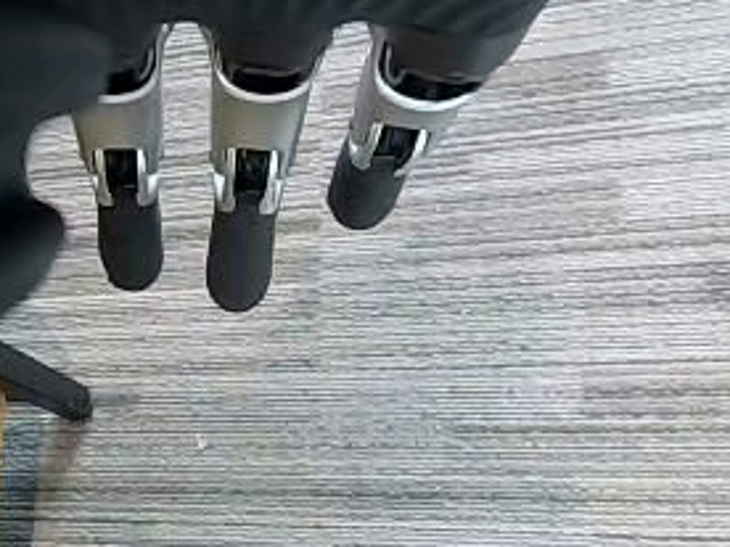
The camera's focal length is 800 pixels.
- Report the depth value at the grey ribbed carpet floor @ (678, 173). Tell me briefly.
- Close to 60.7 centimetres.
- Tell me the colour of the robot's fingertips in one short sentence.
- The fingertips are black.
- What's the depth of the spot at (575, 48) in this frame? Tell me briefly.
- Roughly 64.4 centimetres from the viewpoint.
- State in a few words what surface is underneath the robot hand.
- A streaked carpet floor
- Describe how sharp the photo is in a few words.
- Slightly soft and low-resolution
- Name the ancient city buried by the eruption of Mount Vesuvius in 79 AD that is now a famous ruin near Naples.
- Pompeii
